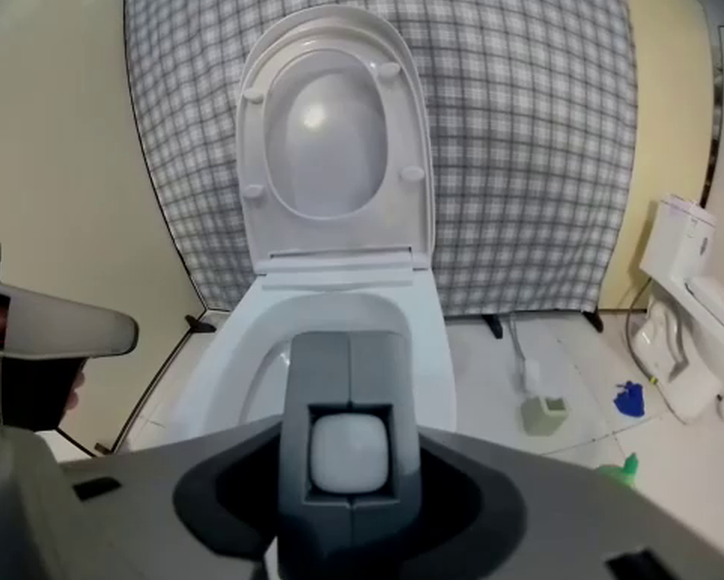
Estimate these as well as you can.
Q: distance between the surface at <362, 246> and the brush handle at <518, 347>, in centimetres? 74.8
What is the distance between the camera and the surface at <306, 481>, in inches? 2.2
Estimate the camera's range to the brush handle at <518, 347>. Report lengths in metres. 0.771
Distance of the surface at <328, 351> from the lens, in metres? 0.089
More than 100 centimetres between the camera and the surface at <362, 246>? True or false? false
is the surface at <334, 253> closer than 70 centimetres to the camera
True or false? true
